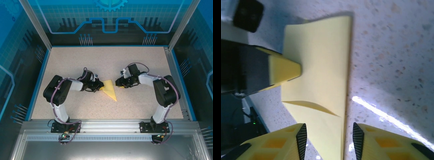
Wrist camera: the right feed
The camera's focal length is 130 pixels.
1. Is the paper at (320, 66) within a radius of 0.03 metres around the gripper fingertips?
no
